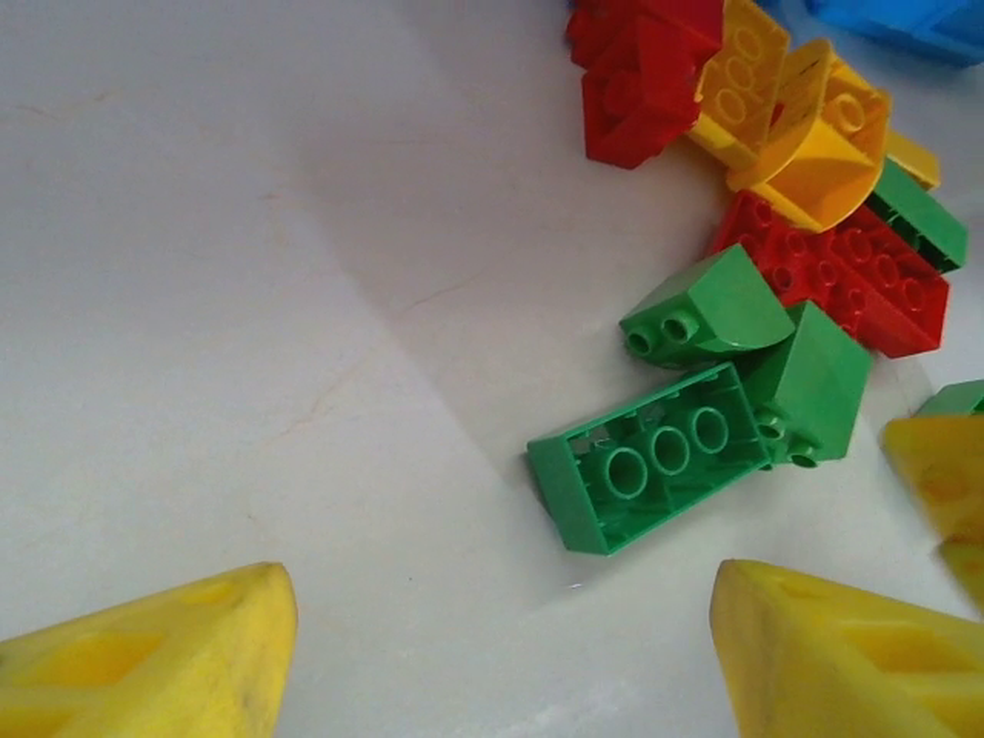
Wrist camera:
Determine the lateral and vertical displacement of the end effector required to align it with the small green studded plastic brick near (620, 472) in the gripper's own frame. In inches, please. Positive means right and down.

(1.3, 0.9)

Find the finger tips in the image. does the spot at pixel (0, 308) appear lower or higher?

higher

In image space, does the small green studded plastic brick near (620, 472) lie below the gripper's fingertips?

no

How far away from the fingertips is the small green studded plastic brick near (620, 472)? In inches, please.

2.9

